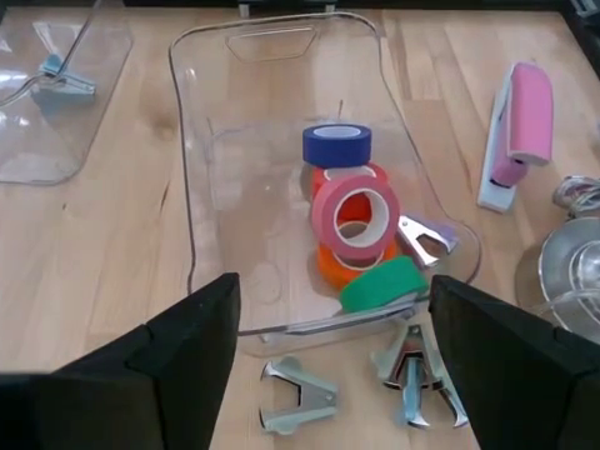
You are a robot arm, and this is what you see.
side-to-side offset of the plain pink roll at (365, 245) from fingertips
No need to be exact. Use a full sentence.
The horizontal offset in the image from the tool tip to the plain pink roll at (365, 245) is 4 cm right.
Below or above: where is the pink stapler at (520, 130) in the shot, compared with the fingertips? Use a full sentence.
In the shot, the pink stapler at (520, 130) is above the fingertips.
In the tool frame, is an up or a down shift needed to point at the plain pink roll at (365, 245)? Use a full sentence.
In the gripper's own frame, the vertical direction toward the plain pink roll at (365, 245) is down.
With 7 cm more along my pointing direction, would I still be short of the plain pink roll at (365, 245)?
Yes
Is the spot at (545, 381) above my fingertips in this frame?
No.
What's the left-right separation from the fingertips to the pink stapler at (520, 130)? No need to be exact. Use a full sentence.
The off-center distance of the pink stapler at (520, 130) from the gripper centerline is 17 cm right.
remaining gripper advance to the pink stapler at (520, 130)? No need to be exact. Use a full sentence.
The pink stapler at (520, 130) lies ahead of the gripper tips, along the gripper axis, by 24 cm.
